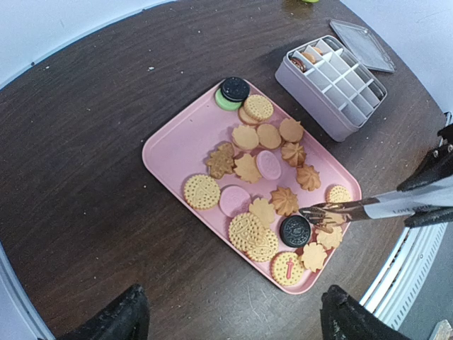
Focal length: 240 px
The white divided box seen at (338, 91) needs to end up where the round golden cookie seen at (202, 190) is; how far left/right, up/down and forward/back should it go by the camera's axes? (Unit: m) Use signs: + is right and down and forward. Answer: (-0.224, 0.166, -0.061)
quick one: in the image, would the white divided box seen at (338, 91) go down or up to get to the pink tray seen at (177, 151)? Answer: down
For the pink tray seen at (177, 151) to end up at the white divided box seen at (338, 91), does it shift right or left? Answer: right
